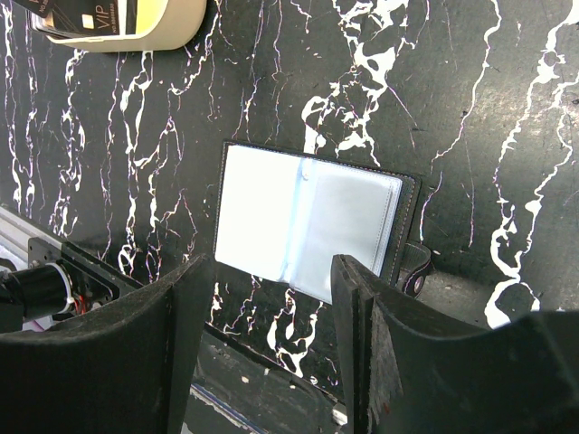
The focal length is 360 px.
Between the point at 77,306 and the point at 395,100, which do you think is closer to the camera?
the point at 395,100

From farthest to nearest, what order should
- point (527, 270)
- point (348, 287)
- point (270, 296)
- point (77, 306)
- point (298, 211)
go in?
1. point (77, 306)
2. point (270, 296)
3. point (298, 211)
4. point (527, 270)
5. point (348, 287)

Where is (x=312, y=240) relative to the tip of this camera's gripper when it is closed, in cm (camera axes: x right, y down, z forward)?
(2.4, -0.2, 11.0)

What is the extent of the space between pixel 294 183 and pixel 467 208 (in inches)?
4.50

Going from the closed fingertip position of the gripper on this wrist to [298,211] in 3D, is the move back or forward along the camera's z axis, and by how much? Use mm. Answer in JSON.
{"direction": "forward", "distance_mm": 113}

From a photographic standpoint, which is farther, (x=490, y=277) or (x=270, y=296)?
(x=270, y=296)

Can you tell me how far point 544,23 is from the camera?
180mm

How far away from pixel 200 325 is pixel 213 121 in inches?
8.40

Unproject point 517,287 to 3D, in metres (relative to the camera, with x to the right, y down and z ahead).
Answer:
(0.129, 0.038, 0.201)

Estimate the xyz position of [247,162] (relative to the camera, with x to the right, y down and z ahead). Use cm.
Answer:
(-3.3, -4.5, 27.3)

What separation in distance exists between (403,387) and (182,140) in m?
0.303

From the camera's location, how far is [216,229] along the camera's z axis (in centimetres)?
30.8

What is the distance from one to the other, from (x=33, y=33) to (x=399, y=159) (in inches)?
18.64

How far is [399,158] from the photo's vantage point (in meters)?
0.226

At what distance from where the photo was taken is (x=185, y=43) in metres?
0.299

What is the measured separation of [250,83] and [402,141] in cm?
12.8

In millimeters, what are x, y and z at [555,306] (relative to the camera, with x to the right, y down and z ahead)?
(145, 47, 192)

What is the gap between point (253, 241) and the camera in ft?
0.915

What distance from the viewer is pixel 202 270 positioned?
128 millimetres

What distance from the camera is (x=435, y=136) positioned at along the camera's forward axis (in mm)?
213

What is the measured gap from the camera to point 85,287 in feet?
1.419

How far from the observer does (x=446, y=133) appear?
210 mm

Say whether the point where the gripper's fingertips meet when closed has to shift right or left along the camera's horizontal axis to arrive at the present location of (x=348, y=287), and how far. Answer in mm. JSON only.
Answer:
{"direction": "right", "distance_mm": 26}

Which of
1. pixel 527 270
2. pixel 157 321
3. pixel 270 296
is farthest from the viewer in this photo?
pixel 270 296

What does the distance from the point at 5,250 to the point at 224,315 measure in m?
0.452

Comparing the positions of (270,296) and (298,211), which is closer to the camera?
(298,211)

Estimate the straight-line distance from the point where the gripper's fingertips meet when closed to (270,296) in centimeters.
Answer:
15.0
